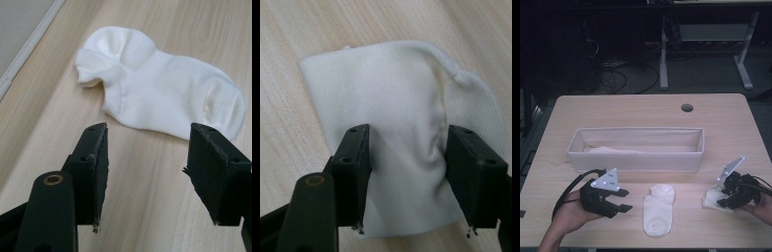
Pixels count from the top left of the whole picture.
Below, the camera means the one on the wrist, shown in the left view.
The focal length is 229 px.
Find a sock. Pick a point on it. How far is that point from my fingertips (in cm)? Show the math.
Where the fingertips would meet: at (148, 141), depth ≈ 11.4 cm
Sock: at (159, 94), depth ≈ 19.9 cm
Forward = object depth - fingertip depth = 19.9 - 11.4 = 8.5 cm
Right of the fingertips ≈ 1.6 cm
Down from the fingertips ≈ -3.5 cm
Straight-line distance = √(forward² + right² + down²) = √(8.5² + 1.6² + (-3.5)²) = 9.3 cm
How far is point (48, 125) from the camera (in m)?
0.186
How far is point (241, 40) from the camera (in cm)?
23.4
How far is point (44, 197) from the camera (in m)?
0.061
